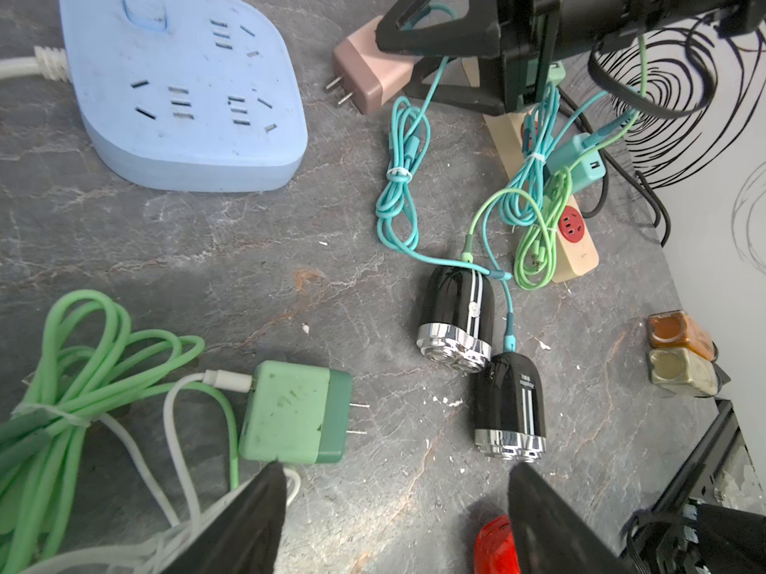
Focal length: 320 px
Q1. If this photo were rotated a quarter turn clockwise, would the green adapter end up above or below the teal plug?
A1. above

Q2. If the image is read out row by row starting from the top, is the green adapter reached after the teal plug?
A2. yes

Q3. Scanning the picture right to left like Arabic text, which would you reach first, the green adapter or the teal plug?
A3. the teal plug

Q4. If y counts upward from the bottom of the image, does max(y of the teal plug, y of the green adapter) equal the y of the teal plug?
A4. yes

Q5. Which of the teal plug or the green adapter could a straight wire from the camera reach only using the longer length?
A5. the teal plug

